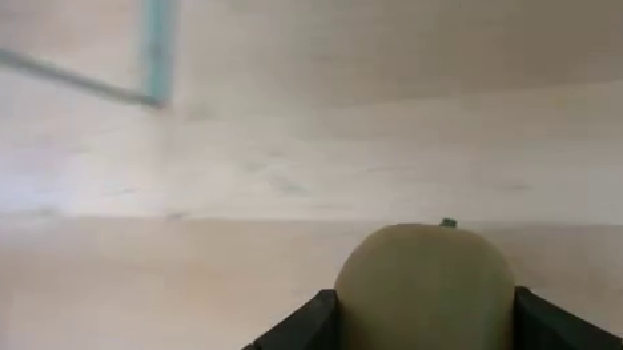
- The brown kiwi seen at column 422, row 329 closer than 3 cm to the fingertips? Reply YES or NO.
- YES
